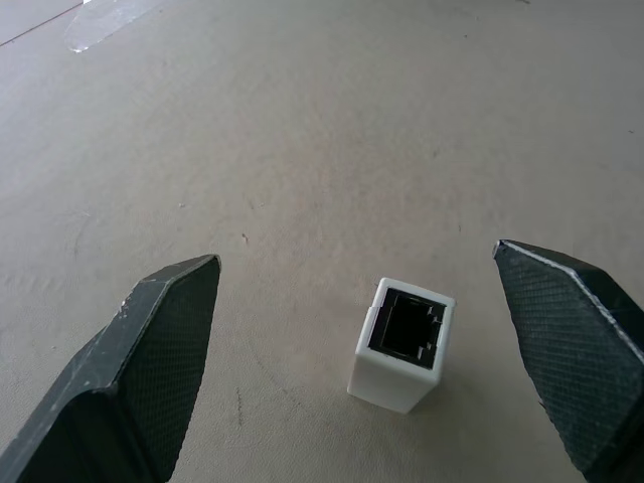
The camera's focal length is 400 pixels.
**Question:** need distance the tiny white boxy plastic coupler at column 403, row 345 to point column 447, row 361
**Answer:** 2.7 cm

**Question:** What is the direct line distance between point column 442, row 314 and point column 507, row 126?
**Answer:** 11.3 cm

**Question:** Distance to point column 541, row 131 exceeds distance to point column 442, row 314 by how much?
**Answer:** 7.5 cm

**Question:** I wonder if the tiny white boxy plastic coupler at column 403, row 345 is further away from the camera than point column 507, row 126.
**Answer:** No

